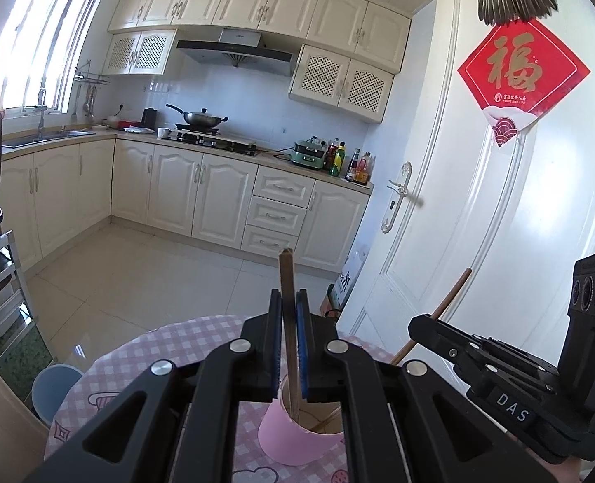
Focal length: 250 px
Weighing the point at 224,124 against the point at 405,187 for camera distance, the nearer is the point at 405,187.
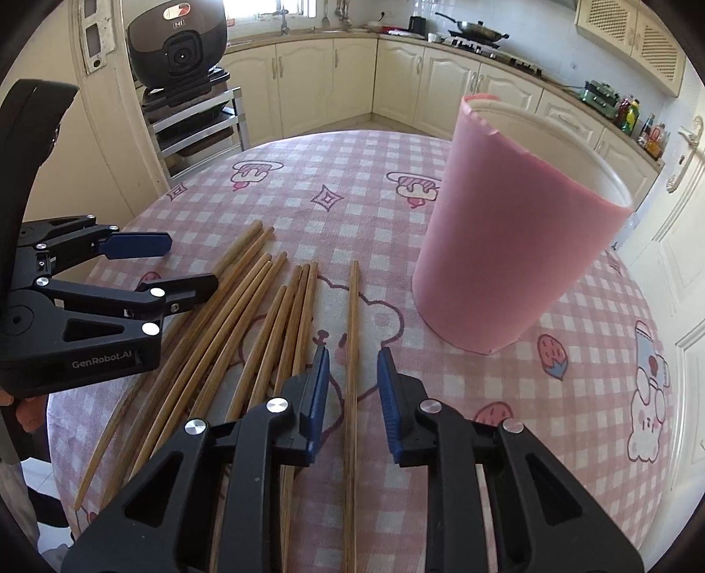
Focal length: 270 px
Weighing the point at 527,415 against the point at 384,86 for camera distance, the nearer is the point at 527,415.
